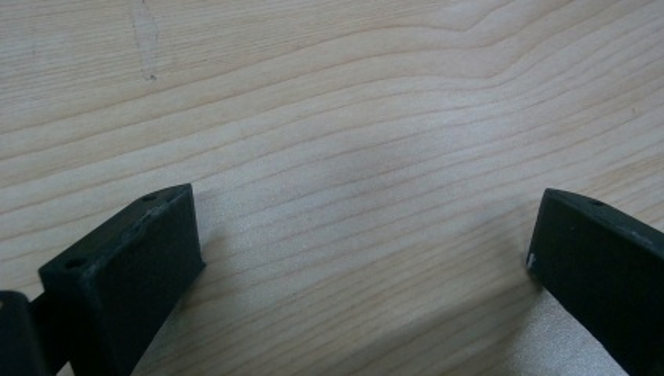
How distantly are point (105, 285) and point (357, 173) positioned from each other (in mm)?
75

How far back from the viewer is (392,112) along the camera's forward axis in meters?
0.121

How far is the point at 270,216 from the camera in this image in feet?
0.344

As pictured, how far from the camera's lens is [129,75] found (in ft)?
0.415

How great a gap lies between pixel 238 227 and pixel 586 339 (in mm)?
103

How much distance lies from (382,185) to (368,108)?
0.099 ft

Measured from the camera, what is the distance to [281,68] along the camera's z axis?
0.423 ft

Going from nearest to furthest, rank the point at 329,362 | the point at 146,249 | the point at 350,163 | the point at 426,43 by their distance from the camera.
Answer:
the point at 146,249 < the point at 329,362 < the point at 350,163 < the point at 426,43

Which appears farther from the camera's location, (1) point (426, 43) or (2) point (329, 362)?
(1) point (426, 43)

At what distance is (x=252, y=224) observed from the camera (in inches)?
4.09

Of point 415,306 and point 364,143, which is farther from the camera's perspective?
point 364,143

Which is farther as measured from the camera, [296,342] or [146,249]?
[296,342]

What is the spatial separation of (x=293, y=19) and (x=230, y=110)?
5.0 cm

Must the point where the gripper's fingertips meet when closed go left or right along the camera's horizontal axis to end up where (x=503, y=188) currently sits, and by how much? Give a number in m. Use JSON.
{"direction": "right", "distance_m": 0.045}

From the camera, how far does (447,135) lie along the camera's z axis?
11.7 centimetres

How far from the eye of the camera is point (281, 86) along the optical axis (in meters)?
0.125

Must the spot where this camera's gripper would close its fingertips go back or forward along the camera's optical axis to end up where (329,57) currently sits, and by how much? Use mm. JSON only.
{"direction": "forward", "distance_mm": 18}

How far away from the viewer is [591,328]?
0.231ft

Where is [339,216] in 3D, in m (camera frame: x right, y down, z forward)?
(0.002, 0.009, 0.105)

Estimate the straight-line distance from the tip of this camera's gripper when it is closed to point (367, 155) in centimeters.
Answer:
1.8

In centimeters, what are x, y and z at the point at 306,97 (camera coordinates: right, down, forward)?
(-0.9, -3.3, 12.3)

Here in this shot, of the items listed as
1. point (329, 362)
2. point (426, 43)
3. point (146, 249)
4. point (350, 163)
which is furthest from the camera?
point (426, 43)

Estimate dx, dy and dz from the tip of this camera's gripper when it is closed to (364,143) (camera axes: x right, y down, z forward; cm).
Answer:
(0.1, -2.3, 0.2)

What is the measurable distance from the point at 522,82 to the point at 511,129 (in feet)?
0.075

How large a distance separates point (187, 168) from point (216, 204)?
1.7 centimetres

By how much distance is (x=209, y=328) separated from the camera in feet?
0.301

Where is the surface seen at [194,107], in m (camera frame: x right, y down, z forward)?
(-0.049, -0.029, 0.121)
